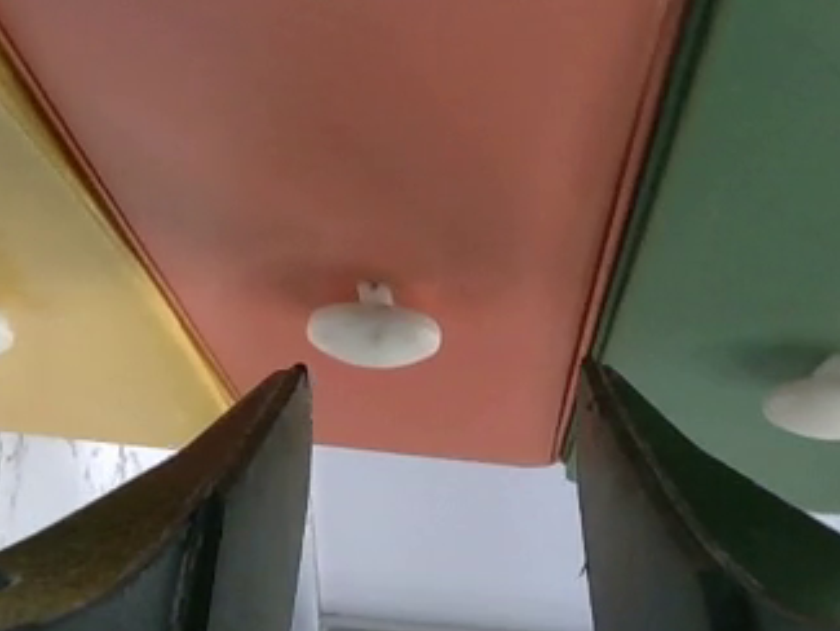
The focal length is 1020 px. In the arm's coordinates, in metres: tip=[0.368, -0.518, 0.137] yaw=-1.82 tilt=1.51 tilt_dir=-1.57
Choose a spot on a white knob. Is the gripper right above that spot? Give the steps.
White knob: pixel (836, 404)
Going straight down, the gripper lands at: (440, 392)
Error right in the image: about 0.001 m
Error up in the image: about -0.002 m
Image right, in the arm's axes = (cos(yaw), sin(yaw)) = (cos(-1.82), sin(-1.82)) = (-0.247, -0.969)
Image up, in the arm's axes = (-sin(yaw), cos(yaw)) = (0.969, -0.247)
Move = error right * image right + error up * image up = 0.001 * (-0.247, -0.969) + (-0.002) * (0.969, -0.247) = (-0.002, 0.000) m
Goal = tip + move = (0.368, -0.518) + (-0.002, 0.000) = (0.366, -0.518) m
Distance to move = sqrt((-0.002)^2 + 0.000^2) = 0.002 m
Lined up (within 0.02 m)? 0.002 < 0.02, so yes
